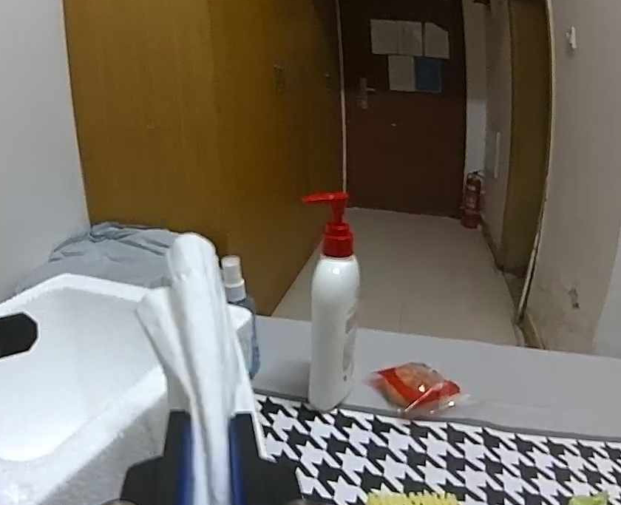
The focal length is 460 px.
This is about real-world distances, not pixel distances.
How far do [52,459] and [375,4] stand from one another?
3.95 m

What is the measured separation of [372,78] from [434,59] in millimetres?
557

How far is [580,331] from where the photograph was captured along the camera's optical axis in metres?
1.34

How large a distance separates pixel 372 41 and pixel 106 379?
3772mm

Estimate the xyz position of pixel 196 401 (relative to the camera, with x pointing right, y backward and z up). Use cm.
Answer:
(-2.9, -10.9, -3.8)

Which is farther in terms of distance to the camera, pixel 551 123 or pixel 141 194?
pixel 551 123

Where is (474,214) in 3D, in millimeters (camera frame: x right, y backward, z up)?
(1367, -3568, 338)

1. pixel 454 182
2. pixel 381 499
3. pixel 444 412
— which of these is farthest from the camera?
pixel 454 182

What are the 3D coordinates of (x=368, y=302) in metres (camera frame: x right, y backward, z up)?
(0.304, -2.334, -0.249)

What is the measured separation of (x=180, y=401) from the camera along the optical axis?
0.12m

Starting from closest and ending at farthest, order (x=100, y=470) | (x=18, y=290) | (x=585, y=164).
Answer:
(x=100, y=470)
(x=18, y=290)
(x=585, y=164)

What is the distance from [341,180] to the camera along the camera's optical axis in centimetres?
383.8

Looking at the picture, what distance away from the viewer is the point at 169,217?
1568 millimetres

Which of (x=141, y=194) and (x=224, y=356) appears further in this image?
(x=141, y=194)

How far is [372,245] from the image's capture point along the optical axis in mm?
3131

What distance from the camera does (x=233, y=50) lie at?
58.68 inches

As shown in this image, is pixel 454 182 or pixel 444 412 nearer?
pixel 444 412

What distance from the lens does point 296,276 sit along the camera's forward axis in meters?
2.55

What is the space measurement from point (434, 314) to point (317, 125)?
1.40 meters

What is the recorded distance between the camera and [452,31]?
3.31 metres

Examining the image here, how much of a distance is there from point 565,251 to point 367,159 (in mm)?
2447

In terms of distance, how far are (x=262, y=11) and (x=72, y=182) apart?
1.08 m

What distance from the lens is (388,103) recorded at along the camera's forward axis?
12.009ft
